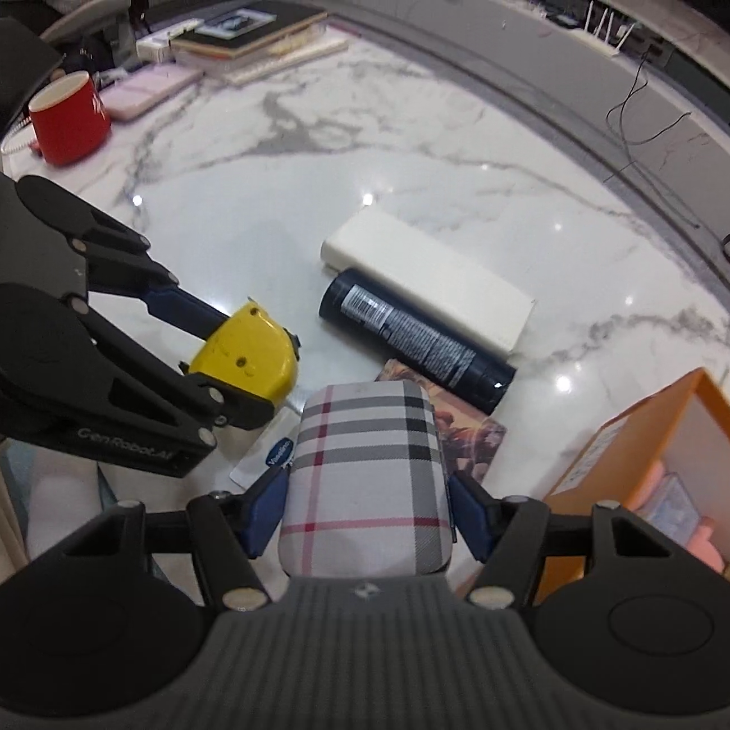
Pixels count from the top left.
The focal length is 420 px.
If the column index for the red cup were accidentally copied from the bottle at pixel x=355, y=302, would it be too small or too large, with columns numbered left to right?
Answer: too large
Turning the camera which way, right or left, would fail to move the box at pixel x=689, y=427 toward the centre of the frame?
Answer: left
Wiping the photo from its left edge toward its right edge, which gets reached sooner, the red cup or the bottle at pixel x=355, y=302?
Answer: the red cup
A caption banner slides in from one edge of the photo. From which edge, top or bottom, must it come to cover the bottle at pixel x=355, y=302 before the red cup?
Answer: bottom
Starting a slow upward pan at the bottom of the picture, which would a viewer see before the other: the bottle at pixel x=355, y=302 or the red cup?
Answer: the bottle
